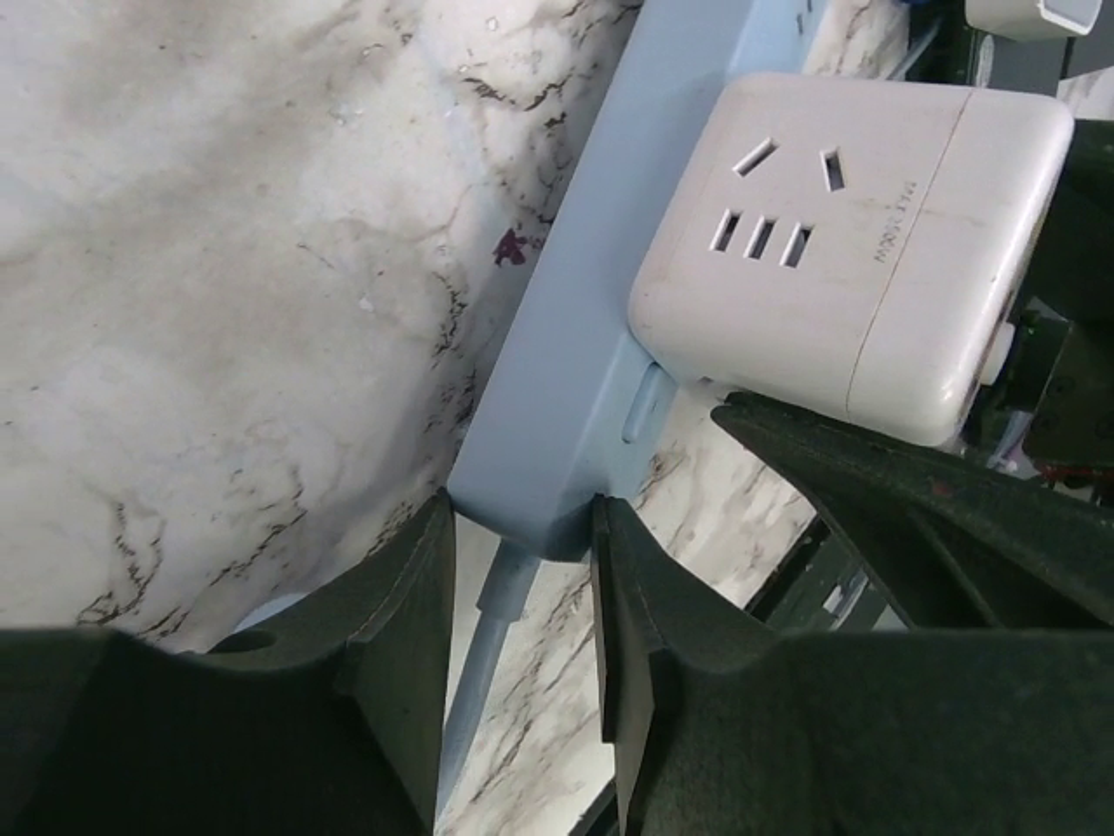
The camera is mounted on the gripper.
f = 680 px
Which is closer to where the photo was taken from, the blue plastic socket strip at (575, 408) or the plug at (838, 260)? The plug
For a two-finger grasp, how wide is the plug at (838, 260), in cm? 5.8 cm
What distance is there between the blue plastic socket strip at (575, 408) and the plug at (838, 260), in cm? 5.4 cm
